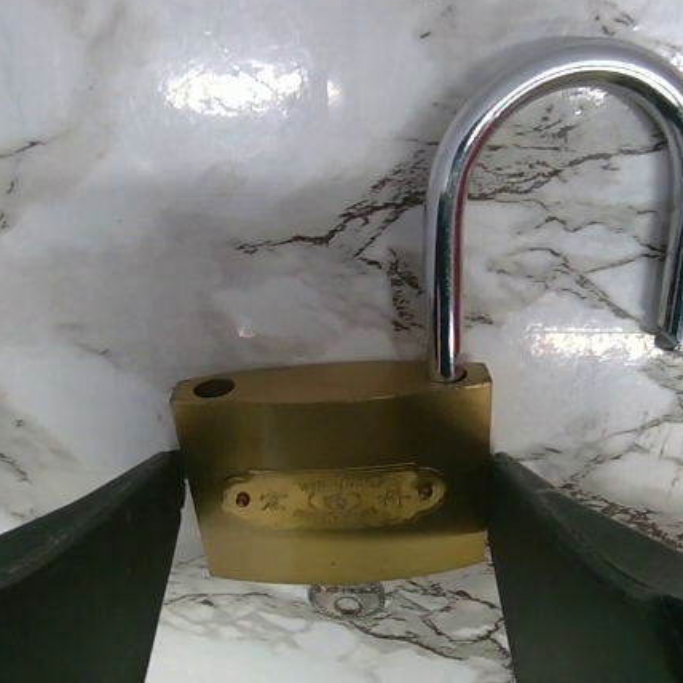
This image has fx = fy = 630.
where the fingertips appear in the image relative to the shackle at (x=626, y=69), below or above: below
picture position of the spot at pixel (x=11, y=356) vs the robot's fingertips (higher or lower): higher
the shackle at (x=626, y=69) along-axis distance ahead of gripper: 29 millimeters
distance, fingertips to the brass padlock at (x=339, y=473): 17 millimeters
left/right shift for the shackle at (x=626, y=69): right by 53 millimeters
